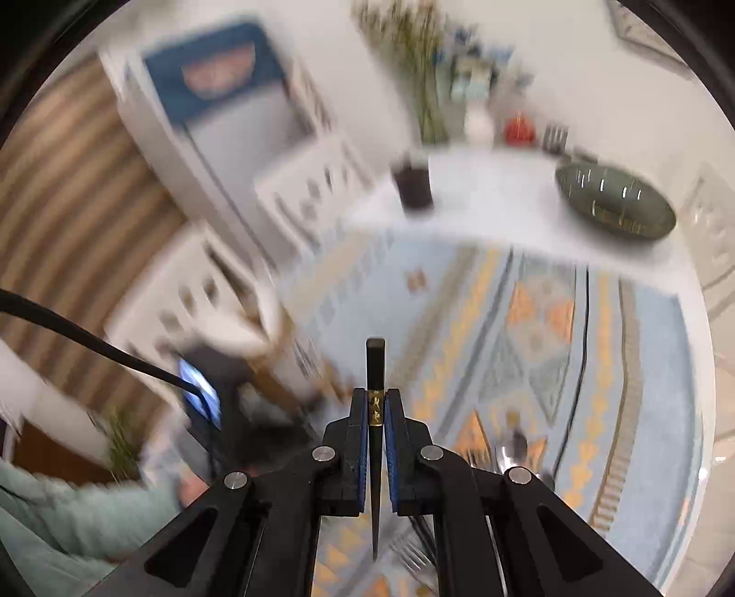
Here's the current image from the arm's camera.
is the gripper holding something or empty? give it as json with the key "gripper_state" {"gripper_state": "holding something"}
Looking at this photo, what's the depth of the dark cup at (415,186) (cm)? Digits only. 47.3
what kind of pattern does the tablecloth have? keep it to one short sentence it has stripes and geometric shapes like triangles in orange, yellow, grey and brown on light blue.
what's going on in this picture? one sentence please a black gripper is holding a thin dark utensil with a gold band above a table with a patterned cloth, some cutlery, and a green dish, while a person's arm shows at the lower left.
